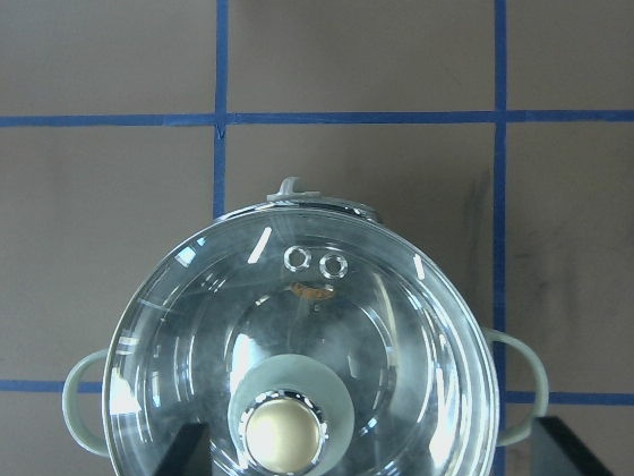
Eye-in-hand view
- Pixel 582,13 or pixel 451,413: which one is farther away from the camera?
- Pixel 582,13
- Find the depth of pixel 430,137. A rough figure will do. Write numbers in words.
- Forty-five centimetres
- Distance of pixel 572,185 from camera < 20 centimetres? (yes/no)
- No
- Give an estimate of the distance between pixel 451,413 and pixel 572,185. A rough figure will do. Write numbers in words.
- Twenty-three centimetres
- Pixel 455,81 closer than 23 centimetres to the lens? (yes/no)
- No
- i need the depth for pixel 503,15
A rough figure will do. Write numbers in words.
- Forty-four centimetres
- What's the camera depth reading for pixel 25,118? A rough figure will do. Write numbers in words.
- Forty-eight centimetres
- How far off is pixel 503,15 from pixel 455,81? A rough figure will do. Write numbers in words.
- Seven centimetres
